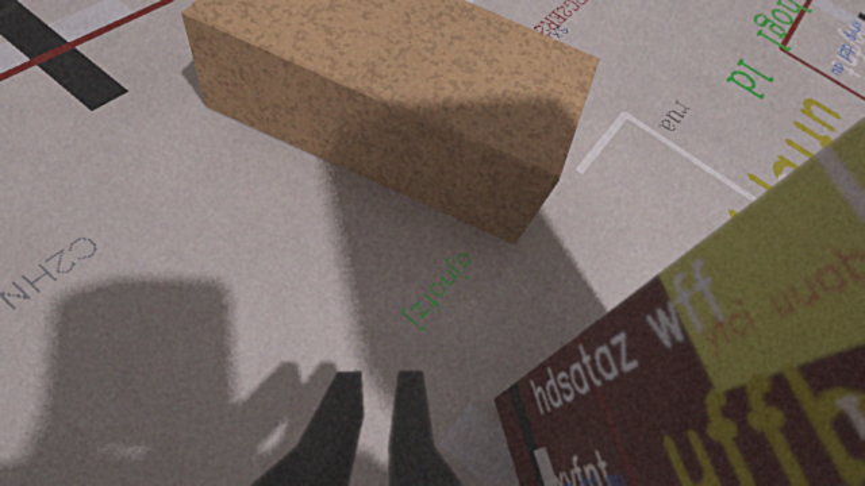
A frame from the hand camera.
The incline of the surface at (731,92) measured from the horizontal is 0 deg.
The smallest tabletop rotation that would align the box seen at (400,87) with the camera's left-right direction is 22 deg.
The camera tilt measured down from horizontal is 58 deg.
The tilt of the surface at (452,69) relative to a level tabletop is 0 deg.
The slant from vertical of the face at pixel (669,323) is 0 deg.
